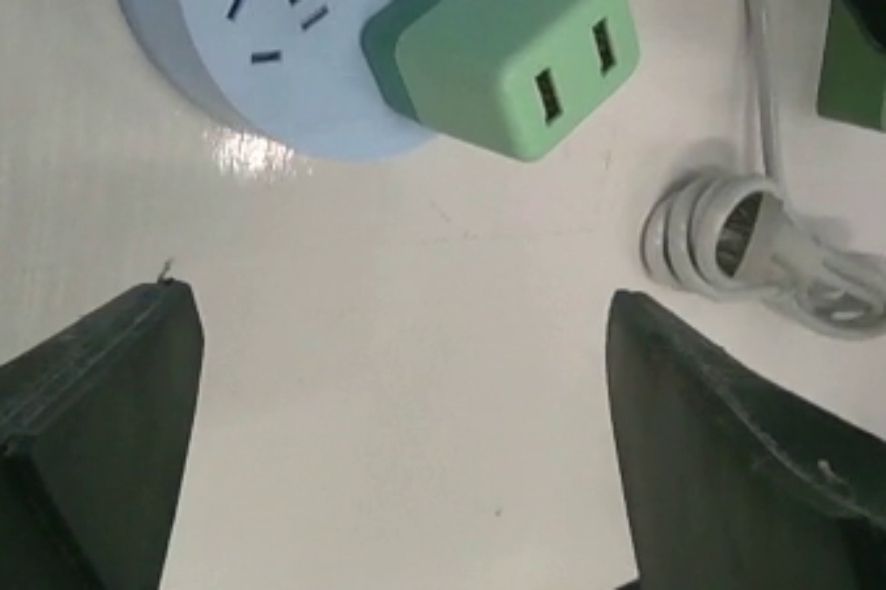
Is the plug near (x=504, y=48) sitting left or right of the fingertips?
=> right
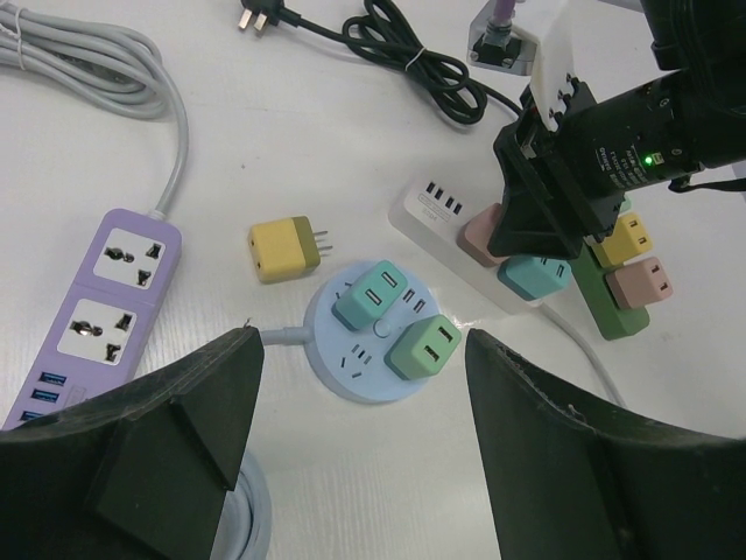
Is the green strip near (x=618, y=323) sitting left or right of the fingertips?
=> right
